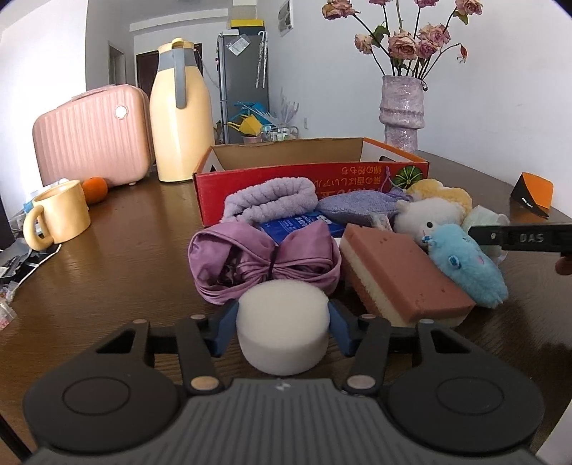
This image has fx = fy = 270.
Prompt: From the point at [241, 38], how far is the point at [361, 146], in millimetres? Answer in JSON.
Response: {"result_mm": 2890}

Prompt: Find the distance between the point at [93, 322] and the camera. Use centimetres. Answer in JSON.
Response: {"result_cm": 18.2}

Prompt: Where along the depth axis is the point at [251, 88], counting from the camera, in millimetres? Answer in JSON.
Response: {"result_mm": 2784}

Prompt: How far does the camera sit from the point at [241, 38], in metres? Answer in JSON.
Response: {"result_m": 2.419}

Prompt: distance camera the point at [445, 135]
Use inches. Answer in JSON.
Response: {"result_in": 28.9}

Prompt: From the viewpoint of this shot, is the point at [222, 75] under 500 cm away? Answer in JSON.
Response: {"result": true}

